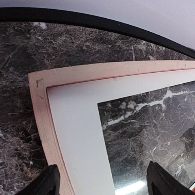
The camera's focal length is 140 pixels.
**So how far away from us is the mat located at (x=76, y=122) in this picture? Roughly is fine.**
About 0.15 m

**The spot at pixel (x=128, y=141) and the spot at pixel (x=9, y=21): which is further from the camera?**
The spot at pixel (x=128, y=141)

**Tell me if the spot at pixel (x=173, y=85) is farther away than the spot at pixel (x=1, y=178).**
Yes

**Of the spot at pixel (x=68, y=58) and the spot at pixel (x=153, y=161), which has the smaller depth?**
The spot at pixel (x=68, y=58)

